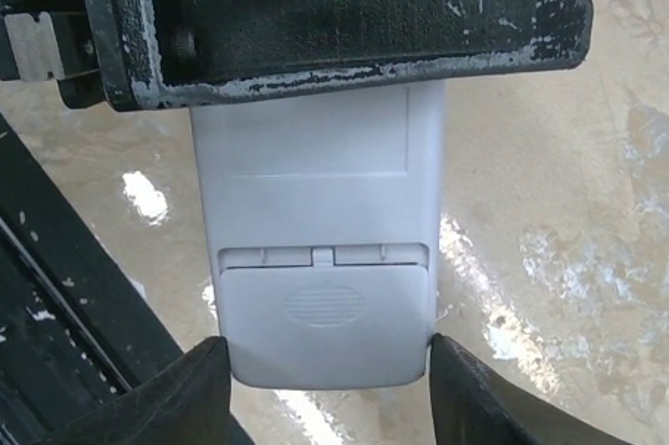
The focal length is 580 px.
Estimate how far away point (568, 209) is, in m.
0.303
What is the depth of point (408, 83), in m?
0.104
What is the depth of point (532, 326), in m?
0.310
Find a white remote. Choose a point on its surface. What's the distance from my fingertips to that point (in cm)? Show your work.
Where the fingertips would meet: at (330, 348), depth ≈ 14.9 cm
White remote: at (321, 233), depth ≈ 12.9 cm
Forward = object depth − fingertip depth = 12.9 − 14.9 = -2.0 cm
Right of the fingertips ≈ -0.2 cm
Down from the fingertips ≈ -2.8 cm
Straight-line distance = √(forward² + right² + down²) = √((-2.0)² + (-0.2)² + (-2.8)²) = 3.4 cm
